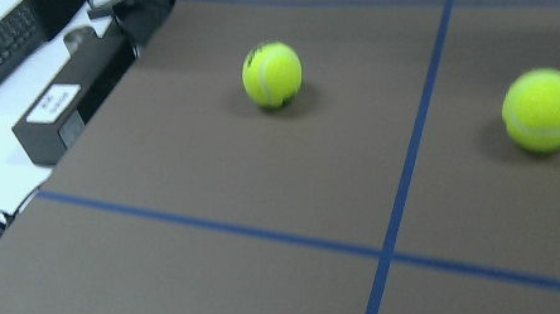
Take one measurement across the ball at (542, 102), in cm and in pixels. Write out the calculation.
Physical size ≈ 8.0 cm
Edge pixels: (542, 68), (542, 153)
Size in pixels = 153 - 68 = 85 px
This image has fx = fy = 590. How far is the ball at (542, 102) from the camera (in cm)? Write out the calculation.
Depth = focal length × physical size / size in pixels = 590 × 8.0 / 85 = 55.5 cm
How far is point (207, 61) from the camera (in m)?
0.82
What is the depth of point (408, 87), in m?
0.69
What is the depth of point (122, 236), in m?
0.65
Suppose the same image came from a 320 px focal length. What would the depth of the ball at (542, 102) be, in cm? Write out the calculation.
Depth = focal length × physical size / size in pixels = 320 × 8.0 / 85 = 30.1 cm
